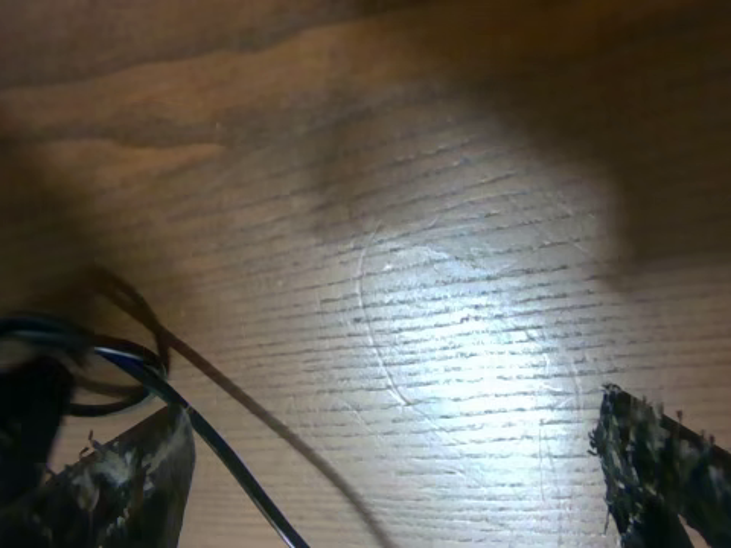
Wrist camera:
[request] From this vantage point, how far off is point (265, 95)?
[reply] 0.121 meters.
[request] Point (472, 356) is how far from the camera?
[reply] 0.134 meters.
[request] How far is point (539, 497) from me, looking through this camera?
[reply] 0.147 meters.
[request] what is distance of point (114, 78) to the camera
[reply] 0.130 meters.
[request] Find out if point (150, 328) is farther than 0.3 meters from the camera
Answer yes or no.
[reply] No.
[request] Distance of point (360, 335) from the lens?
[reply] 0.142 meters.
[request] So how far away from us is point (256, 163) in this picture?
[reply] 0.129 meters.
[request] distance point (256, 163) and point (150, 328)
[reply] 0.071 meters.
